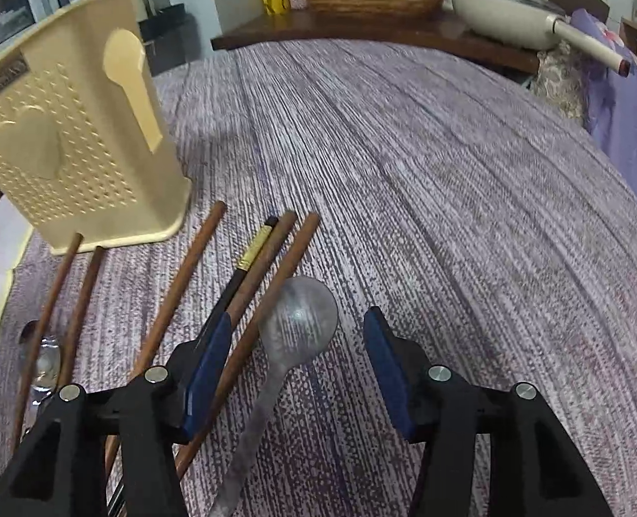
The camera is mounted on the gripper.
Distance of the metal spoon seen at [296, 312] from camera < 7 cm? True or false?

false

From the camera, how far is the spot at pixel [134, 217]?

approximately 16.9 cm

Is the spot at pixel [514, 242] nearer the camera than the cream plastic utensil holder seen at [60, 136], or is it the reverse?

the cream plastic utensil holder seen at [60, 136]

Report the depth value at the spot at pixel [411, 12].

approximately 50.7 cm

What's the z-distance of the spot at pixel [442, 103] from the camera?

approximately 27.1 cm

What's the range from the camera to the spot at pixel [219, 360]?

approximately 9.8 cm

